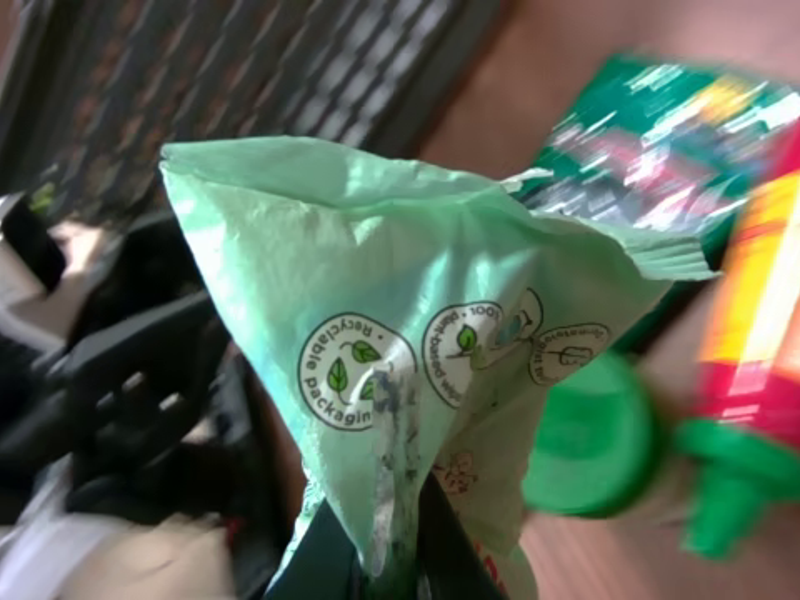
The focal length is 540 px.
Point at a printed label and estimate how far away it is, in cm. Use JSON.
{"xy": [354, 349], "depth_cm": 7.7}
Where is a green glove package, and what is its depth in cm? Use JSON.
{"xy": [417, 300], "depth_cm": 8.0}
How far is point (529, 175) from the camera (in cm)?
32.4
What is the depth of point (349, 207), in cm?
8.6
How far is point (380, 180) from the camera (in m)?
0.089
